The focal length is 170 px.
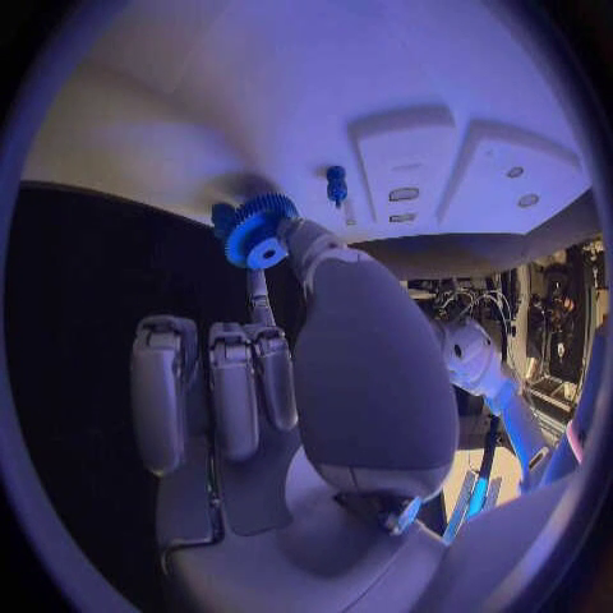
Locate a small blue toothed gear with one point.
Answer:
(259, 230)

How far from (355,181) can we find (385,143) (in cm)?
4.3

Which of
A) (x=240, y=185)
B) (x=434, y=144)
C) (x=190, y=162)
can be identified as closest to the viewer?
(x=434, y=144)

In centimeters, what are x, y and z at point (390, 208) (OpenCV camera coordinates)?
(7.3, -6.6, 12.4)

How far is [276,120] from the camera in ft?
0.209

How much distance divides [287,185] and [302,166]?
0.021 metres

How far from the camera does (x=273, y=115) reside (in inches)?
2.40

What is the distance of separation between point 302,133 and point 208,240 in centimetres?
16.3

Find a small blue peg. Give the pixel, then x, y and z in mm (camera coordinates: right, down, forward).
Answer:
(336, 187), at (22, -61, 98)

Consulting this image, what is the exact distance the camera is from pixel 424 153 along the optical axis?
65 mm

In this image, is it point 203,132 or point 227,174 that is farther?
point 227,174

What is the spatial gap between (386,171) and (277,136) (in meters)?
0.065

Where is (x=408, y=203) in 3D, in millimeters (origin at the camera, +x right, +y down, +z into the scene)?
(85, -67, 114)

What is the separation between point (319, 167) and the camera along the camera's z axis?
0.098 m

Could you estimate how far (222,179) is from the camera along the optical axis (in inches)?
3.98

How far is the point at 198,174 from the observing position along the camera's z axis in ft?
0.300

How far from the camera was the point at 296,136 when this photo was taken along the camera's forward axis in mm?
74

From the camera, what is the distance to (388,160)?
7.5 cm

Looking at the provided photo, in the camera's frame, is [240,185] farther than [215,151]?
Yes
